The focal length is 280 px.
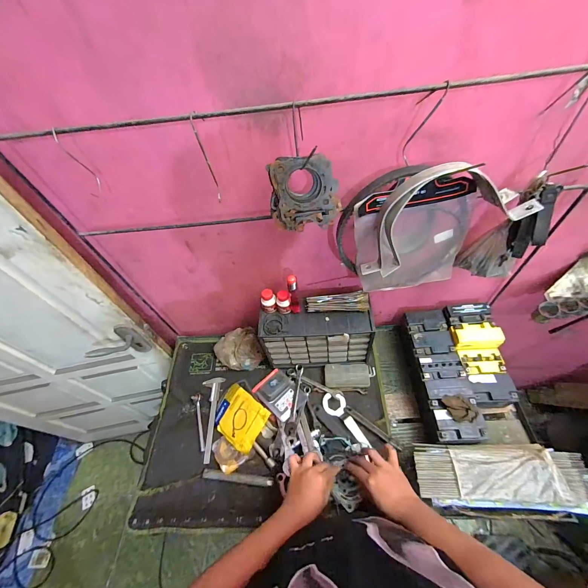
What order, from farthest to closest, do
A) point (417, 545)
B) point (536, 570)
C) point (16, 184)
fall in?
1. point (536, 570)
2. point (16, 184)
3. point (417, 545)

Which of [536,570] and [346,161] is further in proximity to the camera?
[536,570]

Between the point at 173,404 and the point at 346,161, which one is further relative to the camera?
the point at 173,404

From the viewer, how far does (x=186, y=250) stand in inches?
27.00

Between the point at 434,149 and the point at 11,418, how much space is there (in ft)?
5.436

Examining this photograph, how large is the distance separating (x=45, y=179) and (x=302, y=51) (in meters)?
0.509

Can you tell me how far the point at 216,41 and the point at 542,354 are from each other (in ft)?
5.173

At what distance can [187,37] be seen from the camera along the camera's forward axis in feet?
1.241

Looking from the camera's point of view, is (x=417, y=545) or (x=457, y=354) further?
(x=457, y=354)

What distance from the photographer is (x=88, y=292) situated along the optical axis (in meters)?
0.673

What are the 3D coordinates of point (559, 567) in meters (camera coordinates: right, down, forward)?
(0.968, 0.994, 1.029)

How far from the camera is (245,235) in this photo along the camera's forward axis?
2.163 ft

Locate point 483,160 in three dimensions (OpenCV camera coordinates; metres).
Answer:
(0.343, -0.242, 0.511)

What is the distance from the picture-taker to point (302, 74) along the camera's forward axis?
1.351ft

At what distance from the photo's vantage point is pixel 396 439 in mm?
729

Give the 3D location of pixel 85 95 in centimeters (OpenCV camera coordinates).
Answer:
(-32.1, -30.6, 43.6)

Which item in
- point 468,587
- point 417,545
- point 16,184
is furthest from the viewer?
point 16,184

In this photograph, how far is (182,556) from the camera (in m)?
1.199

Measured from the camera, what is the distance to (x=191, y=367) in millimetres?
914

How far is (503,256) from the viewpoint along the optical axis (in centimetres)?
57.7

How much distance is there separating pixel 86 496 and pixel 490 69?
204.5 centimetres

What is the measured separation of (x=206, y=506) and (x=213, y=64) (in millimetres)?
889

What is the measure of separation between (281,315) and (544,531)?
1.366 meters
